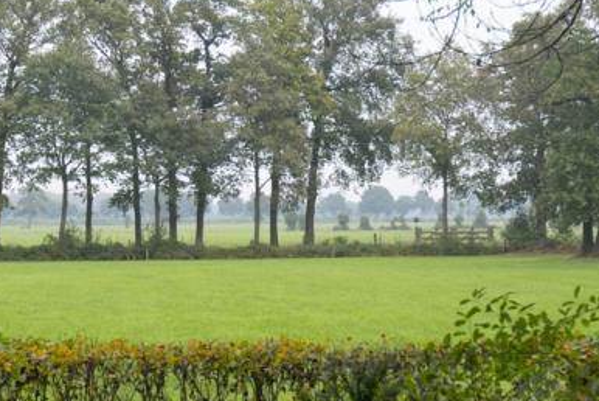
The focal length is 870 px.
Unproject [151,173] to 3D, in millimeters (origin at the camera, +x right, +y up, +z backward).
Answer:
(-7941, 1454, -46158)

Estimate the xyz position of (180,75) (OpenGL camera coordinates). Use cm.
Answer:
(-658, 689, -4803)

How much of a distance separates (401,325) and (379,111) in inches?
1458

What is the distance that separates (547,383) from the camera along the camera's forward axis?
133 inches

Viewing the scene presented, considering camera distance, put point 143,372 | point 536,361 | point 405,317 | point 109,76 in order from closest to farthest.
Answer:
point 536,361 → point 143,372 → point 405,317 → point 109,76

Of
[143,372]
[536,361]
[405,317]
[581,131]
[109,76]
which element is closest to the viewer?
[536,361]

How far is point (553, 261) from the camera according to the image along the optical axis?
38.8 meters

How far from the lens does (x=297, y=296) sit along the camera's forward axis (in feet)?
73.4

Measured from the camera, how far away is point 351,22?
170 feet

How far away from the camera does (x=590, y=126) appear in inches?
1587

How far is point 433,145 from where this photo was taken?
48307 mm

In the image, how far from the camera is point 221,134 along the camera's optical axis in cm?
4626

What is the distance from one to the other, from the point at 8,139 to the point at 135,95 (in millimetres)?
7285

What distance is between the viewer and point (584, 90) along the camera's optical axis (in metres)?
39.6

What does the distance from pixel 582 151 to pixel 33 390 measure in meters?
36.6

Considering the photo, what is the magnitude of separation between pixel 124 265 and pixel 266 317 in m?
19.2

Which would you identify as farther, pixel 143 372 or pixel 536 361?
pixel 143 372

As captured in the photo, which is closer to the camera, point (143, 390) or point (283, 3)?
point (143, 390)

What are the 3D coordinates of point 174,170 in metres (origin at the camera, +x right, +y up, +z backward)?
(-6.86, 1.66, -47.37)

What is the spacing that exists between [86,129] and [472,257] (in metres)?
20.9

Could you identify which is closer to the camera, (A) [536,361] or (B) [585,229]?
(A) [536,361]

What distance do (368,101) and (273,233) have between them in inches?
436

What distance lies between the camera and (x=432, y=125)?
46360 millimetres
